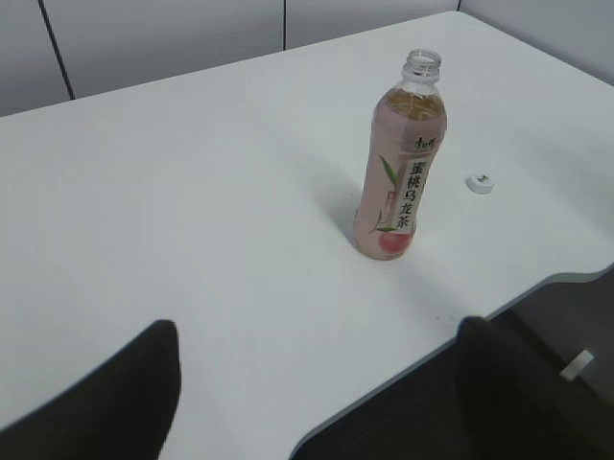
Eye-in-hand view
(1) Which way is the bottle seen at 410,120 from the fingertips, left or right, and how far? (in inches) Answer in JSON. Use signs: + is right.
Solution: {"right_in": 2.6}
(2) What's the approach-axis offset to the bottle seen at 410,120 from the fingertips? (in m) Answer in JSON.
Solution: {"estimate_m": 0.227}
